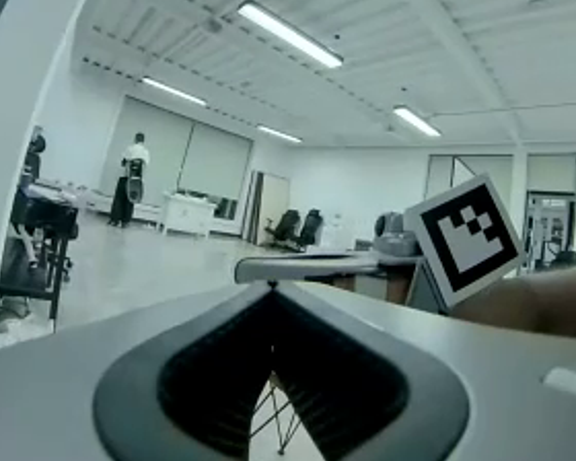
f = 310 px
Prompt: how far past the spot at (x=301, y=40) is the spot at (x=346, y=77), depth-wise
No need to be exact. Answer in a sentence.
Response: It's 4 feet deeper.

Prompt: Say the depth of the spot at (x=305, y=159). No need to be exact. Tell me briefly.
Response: Estimated at 19 feet.

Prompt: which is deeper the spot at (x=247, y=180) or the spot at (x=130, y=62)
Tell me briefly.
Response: Looks like the spot at (x=247, y=180).

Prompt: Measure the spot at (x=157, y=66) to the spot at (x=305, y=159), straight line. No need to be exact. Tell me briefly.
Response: 10 feet

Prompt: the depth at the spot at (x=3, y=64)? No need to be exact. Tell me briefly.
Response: Close to 2 feet.

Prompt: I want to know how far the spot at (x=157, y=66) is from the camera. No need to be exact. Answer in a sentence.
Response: It's about 13 feet away.

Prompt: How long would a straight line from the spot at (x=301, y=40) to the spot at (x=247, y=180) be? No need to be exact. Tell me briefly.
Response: Roughly 12 feet in a straight line.

